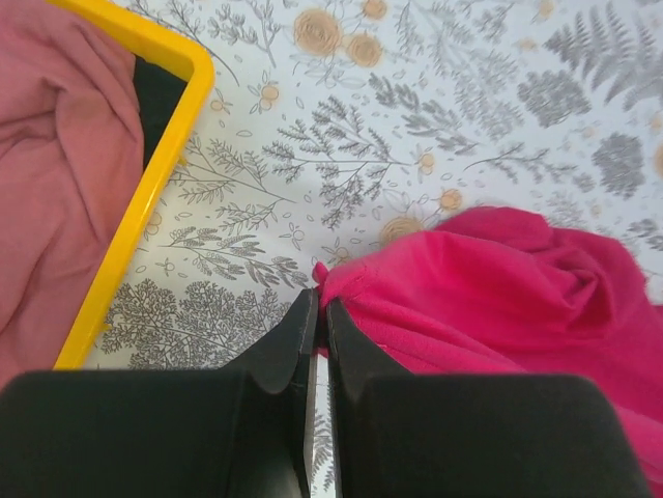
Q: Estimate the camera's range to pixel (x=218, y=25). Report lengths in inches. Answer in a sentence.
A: The z-distance from the camera to pixel (x=218, y=25) is 12.3 in.
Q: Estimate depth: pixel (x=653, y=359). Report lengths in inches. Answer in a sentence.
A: The distance from the camera to pixel (x=653, y=359) is 12.8 in.
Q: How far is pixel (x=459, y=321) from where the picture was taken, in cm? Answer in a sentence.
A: The distance from the camera to pixel (x=459, y=321) is 29.4 cm.
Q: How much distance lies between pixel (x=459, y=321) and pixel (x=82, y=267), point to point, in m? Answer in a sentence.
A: The straight-line distance between pixel (x=459, y=321) and pixel (x=82, y=267) is 0.256 m.
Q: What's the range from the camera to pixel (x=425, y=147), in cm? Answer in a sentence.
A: In this image, the depth of pixel (x=425, y=147) is roughly 33.9 cm.
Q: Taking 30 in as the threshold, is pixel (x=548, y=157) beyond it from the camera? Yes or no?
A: no
